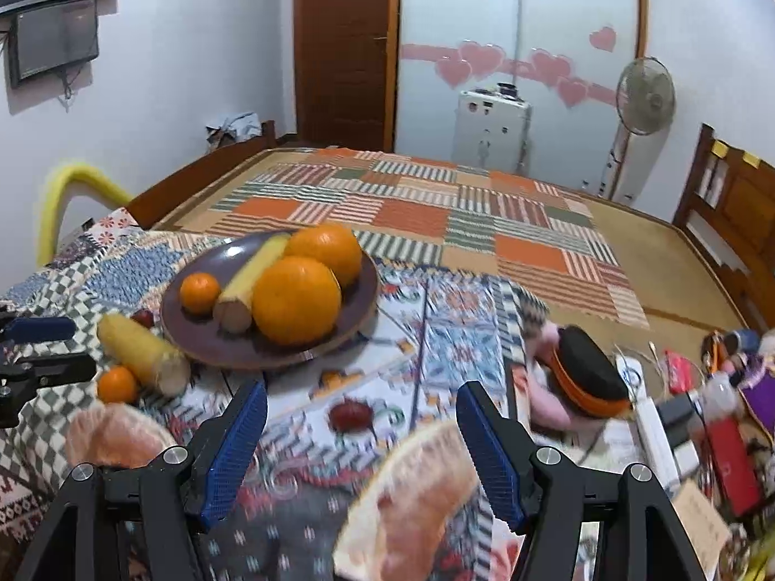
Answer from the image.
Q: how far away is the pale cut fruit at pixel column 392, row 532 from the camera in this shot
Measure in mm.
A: 143mm
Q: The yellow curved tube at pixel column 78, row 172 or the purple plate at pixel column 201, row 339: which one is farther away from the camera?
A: The yellow curved tube
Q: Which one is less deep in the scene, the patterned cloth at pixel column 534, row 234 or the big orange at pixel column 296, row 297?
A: The big orange
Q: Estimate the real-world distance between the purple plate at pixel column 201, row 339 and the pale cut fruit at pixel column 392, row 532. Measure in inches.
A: 7.7in
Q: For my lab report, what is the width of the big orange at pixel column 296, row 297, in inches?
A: 2.4in
